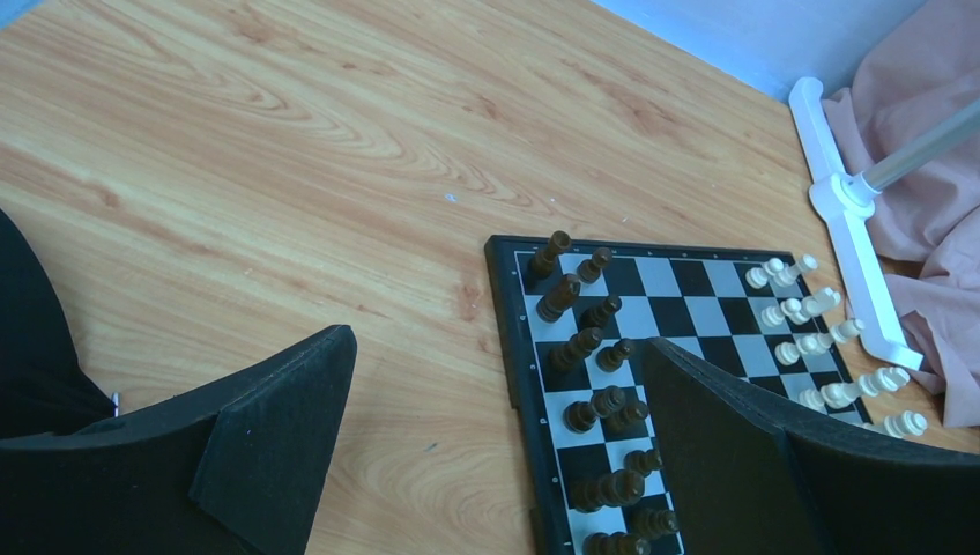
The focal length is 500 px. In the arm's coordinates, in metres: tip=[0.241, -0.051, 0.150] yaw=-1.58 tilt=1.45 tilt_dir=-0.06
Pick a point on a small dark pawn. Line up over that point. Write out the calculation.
Small dark pawn: at (603, 251)
Spot straight below the gripper: (406, 452)
Gap right in the picture ≈ 0.105 m
Gap up in the picture ≈ 0.126 m
Picture right, in the arm's axes = (cos(yaw), sin(yaw)) = (cos(-1.58), sin(-1.58)) = (-0.009, -1.000)
Picture up, in the arm's axes = (-sin(yaw), cos(yaw)) = (1.000, -0.009)
Move = gap right * picture right + gap up * picture up = 0.105 * (-0.009, -1.000) + 0.126 * (1.000, -0.009) = (0.125, -0.106) m
Target = tip + move = (0.241, -0.051) + (0.125, -0.106) = (0.366, -0.157) m
Distance to move = sqrt(0.125^2 + (-0.106)^2) = 0.164 m
Lined up to begin with (within 0.02 m)? 0.164 >= 0.02, so no
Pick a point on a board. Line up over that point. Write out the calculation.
Board: at (692, 303)
Spot straight below the gripper: (406, 452)
Gap right in the picture ≈ 0.193 m
Gap up in the picture ≈ 0.120 m
Picture right, in the arm's axes = (cos(yaw), sin(yaw)) = (cos(-1.58), sin(-1.58)) = (-0.009, -1.000)
Picture up, in the arm's axes = (-sin(yaw), cos(yaw)) = (1.000, -0.009)
Move = gap right * picture right + gap up * picture up = 0.193 * (-0.009, -1.000) + 0.120 * (1.000, -0.009) = (0.118, -0.194) m
Target = tip + move = (0.241, -0.051) + (0.118, -0.194) = (0.359, -0.245) m
Distance to move = sqrt(0.118^2 + (-0.194)^2) = 0.227 m
Lined up to begin with (within 0.02 m)? 0.227 >= 0.02, so no
